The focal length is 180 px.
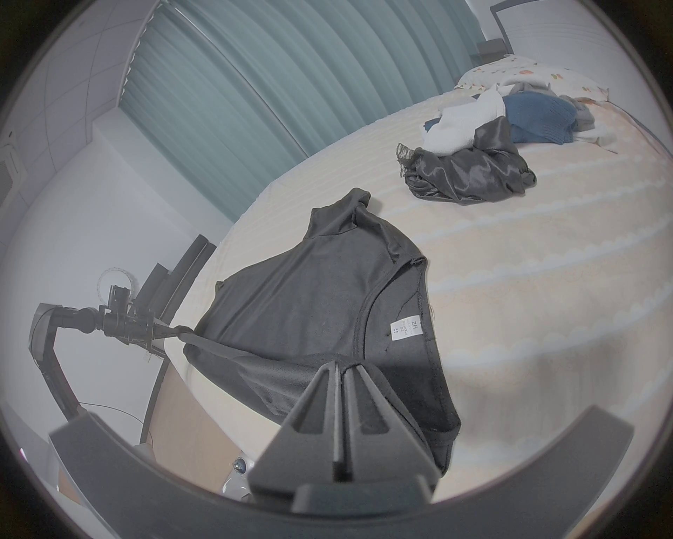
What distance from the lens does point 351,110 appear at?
109.4 centimetres

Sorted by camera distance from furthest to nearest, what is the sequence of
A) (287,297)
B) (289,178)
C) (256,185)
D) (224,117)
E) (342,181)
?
(256,185) > (224,117) > (289,178) > (342,181) > (287,297)

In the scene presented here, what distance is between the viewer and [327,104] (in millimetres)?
1080

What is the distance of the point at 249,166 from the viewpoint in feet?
5.41

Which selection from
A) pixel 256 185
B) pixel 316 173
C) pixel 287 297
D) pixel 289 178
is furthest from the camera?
pixel 256 185

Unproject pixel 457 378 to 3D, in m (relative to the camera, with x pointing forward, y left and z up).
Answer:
(0.120, -0.101, -0.091)

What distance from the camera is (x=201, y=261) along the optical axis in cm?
199.5

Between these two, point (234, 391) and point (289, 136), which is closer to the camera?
point (234, 391)

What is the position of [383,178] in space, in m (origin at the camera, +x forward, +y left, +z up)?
(0.384, -0.108, 0.209)

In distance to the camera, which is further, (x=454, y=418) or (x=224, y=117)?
(x=224, y=117)

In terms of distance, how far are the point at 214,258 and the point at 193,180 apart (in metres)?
1.89

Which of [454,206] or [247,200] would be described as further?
[247,200]

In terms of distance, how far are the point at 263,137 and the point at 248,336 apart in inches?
69.56

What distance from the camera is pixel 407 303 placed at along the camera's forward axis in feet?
0.62

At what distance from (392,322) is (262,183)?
6.883 feet

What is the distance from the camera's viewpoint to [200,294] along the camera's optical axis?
26.45 inches

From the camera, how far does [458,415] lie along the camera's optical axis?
0.334 feet

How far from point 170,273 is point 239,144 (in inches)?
68.70

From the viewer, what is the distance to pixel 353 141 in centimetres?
79.1

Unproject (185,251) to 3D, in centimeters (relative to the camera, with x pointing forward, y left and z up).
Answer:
(197.7, 200.1, 24.6)

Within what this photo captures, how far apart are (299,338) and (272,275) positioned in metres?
0.18

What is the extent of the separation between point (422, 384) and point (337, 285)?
0.17 meters

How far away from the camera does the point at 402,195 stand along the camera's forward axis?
12.11 inches
